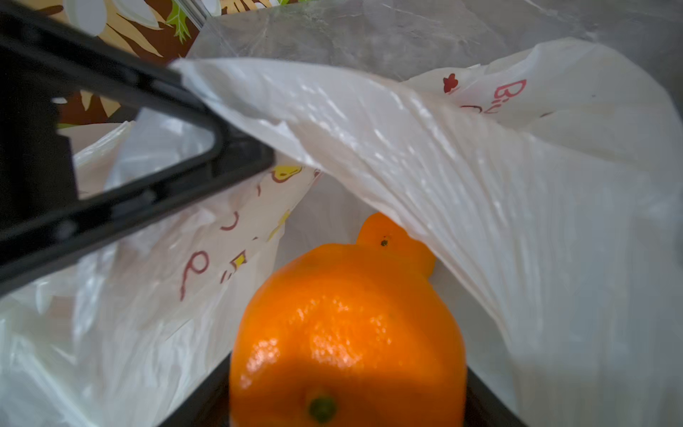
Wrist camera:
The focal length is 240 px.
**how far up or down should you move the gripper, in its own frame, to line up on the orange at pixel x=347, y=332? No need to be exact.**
Up: 35 millimetres.

